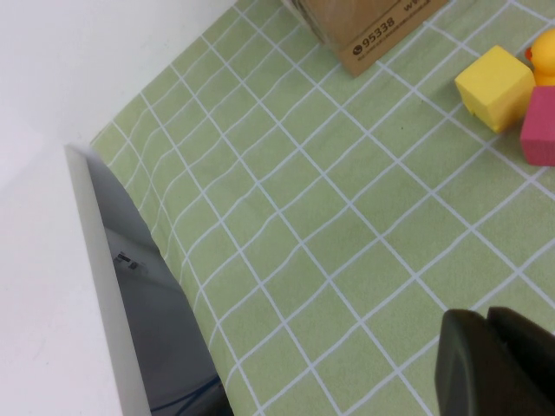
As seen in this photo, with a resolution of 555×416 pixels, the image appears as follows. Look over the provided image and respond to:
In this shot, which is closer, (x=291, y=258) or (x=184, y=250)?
(x=291, y=258)

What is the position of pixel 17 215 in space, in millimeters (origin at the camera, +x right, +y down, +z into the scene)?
(-301, 1, 622)

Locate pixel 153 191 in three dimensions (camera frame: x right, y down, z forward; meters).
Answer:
(-0.130, -0.026, 0.564)

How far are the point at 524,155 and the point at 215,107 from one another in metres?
0.31

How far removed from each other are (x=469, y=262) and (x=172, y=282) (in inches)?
21.69

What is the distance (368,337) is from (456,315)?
0.26m

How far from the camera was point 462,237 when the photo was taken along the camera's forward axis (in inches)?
13.97

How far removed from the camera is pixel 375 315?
1.198 ft

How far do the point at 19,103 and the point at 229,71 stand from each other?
23.8 centimetres

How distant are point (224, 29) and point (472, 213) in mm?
374

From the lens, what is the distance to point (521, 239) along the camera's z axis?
0.34 meters

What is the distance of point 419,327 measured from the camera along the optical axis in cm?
34.6

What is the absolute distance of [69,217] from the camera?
566 millimetres

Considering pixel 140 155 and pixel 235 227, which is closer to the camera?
pixel 235 227

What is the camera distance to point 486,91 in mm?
349

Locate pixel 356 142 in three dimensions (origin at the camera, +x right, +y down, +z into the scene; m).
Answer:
(0.069, -0.060, 0.436)

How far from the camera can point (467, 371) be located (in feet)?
0.28

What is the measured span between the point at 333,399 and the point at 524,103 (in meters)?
0.24

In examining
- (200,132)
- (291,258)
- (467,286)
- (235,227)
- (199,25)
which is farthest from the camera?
(199,25)

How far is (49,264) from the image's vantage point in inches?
21.53

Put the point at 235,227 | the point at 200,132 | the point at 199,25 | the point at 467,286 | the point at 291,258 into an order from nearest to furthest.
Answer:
the point at 467,286
the point at 291,258
the point at 235,227
the point at 200,132
the point at 199,25

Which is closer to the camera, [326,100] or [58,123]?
[326,100]

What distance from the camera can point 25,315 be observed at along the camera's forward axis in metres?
0.53
